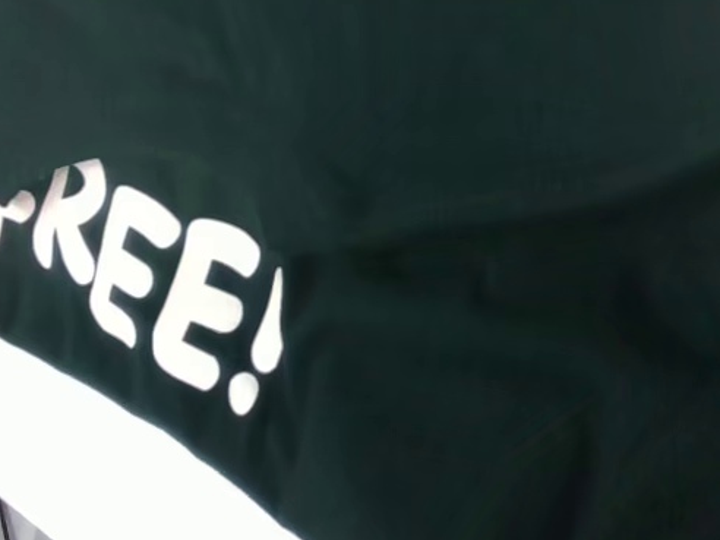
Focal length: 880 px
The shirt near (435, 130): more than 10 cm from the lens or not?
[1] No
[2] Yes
[2]
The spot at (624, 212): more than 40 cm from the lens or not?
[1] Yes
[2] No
[2]
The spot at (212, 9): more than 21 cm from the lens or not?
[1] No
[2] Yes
[2]
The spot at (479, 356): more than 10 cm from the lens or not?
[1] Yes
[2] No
[1]
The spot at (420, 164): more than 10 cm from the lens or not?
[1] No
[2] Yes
[2]
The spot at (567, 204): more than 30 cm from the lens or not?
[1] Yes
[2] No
[2]
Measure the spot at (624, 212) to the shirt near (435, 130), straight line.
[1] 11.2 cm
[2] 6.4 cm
[2]
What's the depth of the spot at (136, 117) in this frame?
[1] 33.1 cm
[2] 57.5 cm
[1]
